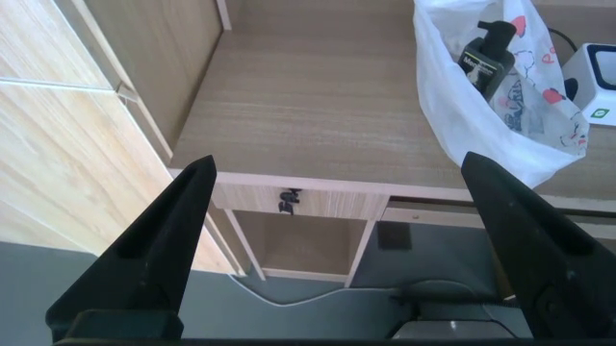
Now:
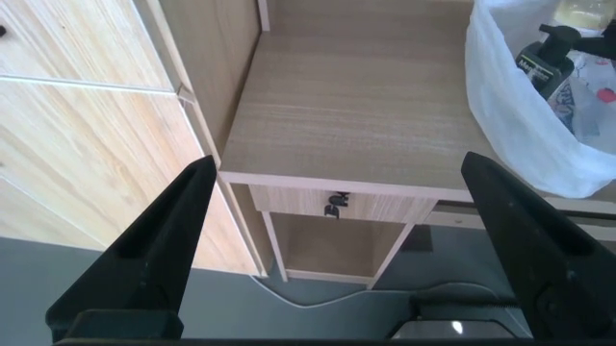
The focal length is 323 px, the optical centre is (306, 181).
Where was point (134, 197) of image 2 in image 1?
[97, 196]
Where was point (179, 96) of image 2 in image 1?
[119, 94]
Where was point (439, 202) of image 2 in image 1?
[392, 198]
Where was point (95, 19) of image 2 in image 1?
[19, 16]
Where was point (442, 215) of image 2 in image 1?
[398, 211]
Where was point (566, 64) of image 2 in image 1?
[507, 58]
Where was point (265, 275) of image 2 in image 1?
[242, 274]
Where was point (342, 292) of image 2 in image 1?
[319, 290]
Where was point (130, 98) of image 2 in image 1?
[72, 96]
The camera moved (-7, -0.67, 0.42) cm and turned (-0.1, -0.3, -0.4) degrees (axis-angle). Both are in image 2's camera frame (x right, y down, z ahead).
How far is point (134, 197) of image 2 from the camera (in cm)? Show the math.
Same point in image 1: (97, 196)
Lens distortion: small
Corrected for the turn = (97, 196) rotated by (0.1, 0.3, 0.4) degrees = (99, 194)
Disparity in x = 99 − 134 = -35 px
Pixels from centre = 99 − 306 = -207 px
Depth = (focal length × move right − pixels from centre × move ahead) ÷ disparity = (323 × (-7) − (-207) × 0.42) ÷ (-35) = (-2261 − (-86.94)) ÷ (-35) = -2174.06 ÷ (-35) = 62.1 cm
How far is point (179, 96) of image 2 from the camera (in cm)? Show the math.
Same point in image 1: (119, 94)
Lens distortion: small
Corrected for the turn = (119, 94) rotated by (0.1, 0.3, 0.4) degrees = (122, 92)
Disparity in x = 122 − 179 = -57 px
Pixels from centre = 122 − 306 = -184 px
Depth = (focal length × move right − pixels from centre × move ahead) ÷ disparity = (323 × (-7) − (-184) × 0.42) ÷ (-57) = (-2261 − (-77.28)) ÷ (-57) = -2183.72 ÷ (-57) = 38.3 cm
